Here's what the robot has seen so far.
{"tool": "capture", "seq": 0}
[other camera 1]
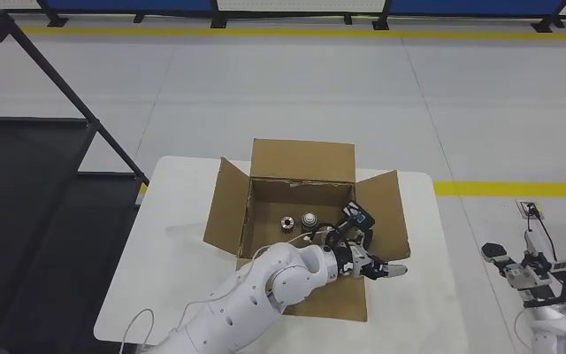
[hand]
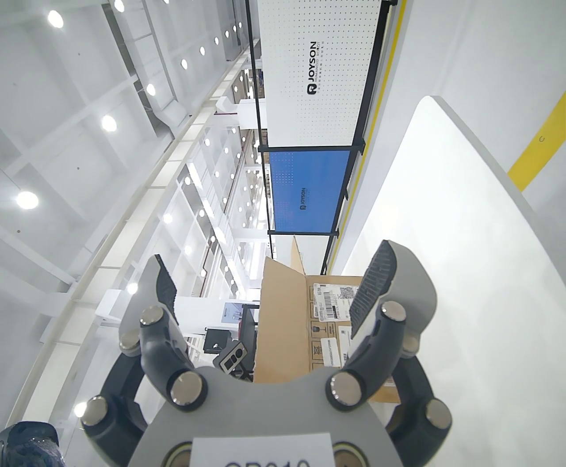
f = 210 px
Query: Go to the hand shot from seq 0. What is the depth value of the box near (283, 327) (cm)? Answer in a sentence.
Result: The box near (283, 327) lies at roughly 37.3 centimetres from the camera.
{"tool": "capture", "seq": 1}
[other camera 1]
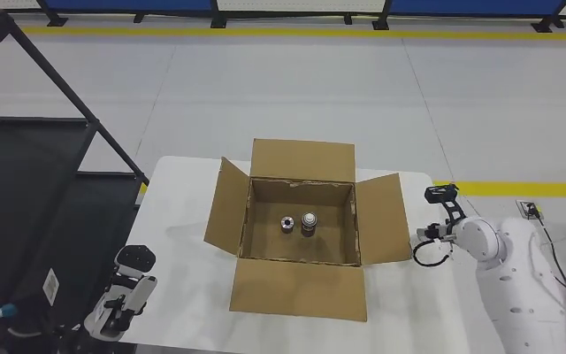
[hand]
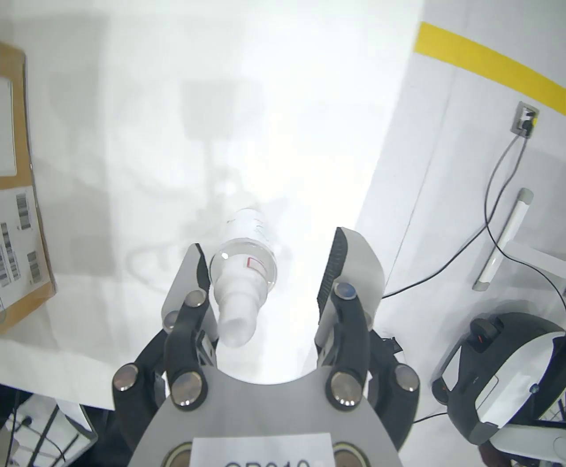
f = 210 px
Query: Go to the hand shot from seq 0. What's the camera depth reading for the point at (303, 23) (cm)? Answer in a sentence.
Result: Seen from the camera, the point at (303, 23) lies at a depth of 159.8 centimetres.
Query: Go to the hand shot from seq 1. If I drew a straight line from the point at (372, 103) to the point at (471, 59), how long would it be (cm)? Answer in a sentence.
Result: The straight-line distance between the point at (372, 103) and the point at (471, 59) is 97.5 centimetres.
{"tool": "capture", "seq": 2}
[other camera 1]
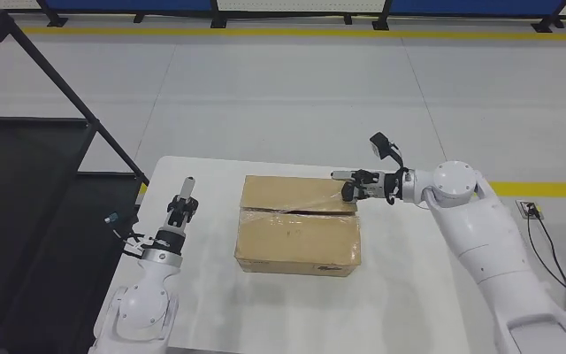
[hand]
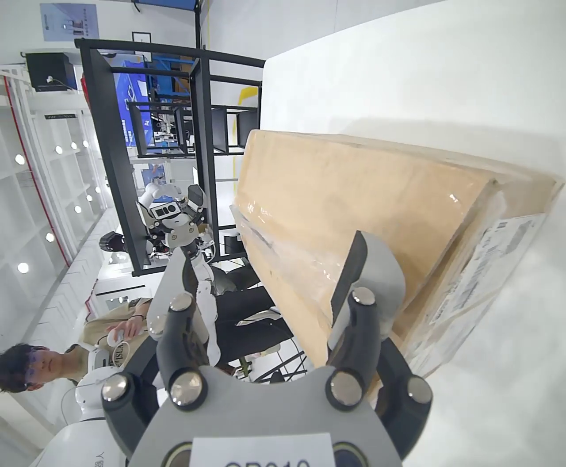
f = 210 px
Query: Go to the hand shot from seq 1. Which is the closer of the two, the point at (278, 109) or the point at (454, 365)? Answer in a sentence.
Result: Of the point at (278, 109) and the point at (454, 365), the one in front from the camera's view is the point at (278, 109).
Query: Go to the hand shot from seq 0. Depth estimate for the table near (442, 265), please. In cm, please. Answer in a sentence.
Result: The distance between the lens and the table near (442, 265) is 24.9 centimetres.
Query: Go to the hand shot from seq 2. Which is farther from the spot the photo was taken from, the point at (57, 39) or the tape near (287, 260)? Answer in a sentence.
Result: As for the point at (57, 39) and the tape near (287, 260), the farther away is the point at (57, 39).
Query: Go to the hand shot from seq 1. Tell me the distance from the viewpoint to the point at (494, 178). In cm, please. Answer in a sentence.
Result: From the lens, the point at (494, 178) is about 79.5 centimetres away.
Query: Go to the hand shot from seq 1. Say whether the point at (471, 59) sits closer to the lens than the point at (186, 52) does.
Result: no
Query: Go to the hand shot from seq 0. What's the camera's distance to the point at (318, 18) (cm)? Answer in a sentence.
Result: The camera is separated from the point at (318, 18) by 156.4 centimetres.
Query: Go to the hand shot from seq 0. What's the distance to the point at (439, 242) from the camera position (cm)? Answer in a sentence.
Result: Looking through the camera, the point at (439, 242) is about 25.4 centimetres away.
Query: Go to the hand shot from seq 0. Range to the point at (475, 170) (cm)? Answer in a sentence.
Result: The picture puts the point at (475, 170) at a depth of 19.5 centimetres.
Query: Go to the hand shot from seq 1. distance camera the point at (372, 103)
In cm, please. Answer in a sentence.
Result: In camera coordinates, the point at (372, 103) has a depth of 17.1 centimetres.
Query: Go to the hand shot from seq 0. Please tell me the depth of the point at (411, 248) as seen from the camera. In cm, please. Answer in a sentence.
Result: The point at (411, 248) has a depth from the camera of 31.8 centimetres.
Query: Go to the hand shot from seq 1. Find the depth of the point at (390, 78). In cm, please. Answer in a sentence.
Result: The z-distance from the camera to the point at (390, 78) is 16.5 centimetres.
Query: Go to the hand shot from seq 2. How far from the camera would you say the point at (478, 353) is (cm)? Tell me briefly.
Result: The point at (478, 353) is at a depth of 21.8 centimetres.
